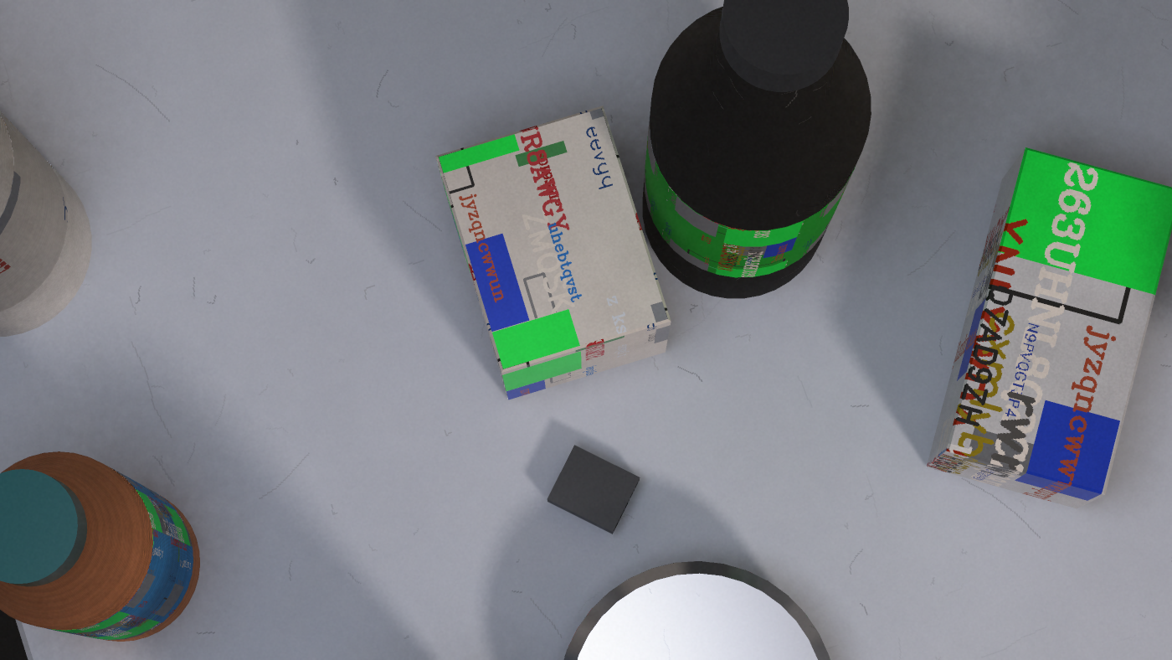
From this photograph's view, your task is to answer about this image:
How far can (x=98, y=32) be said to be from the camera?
0.86m

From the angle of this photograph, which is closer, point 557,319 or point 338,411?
point 557,319

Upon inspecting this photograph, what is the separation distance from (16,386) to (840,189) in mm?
284

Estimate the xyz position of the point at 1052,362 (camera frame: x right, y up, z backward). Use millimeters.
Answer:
(141, -10, -792)

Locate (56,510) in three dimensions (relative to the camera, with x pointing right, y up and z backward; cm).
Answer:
(-13.8, -4.7, -68.4)

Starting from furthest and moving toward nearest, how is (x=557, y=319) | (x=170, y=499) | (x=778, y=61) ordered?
(x=170, y=499)
(x=557, y=319)
(x=778, y=61)

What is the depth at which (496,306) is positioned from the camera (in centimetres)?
77.8

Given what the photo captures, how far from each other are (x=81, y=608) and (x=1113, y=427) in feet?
1.01

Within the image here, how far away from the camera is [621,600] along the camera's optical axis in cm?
79.5

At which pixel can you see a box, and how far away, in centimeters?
[556, 252], 78.1 centimeters

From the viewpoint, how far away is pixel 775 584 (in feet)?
2.73

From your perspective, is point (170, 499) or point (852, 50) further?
point (170, 499)

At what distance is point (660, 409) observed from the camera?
0.84 meters

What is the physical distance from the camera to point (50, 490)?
0.69m

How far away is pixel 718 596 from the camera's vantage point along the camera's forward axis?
2.608 feet

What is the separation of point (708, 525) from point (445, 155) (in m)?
0.15

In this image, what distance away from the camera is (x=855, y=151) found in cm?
70.7

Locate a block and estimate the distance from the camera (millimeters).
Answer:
[593, 489], 825 millimeters

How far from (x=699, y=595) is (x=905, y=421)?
95 millimetres
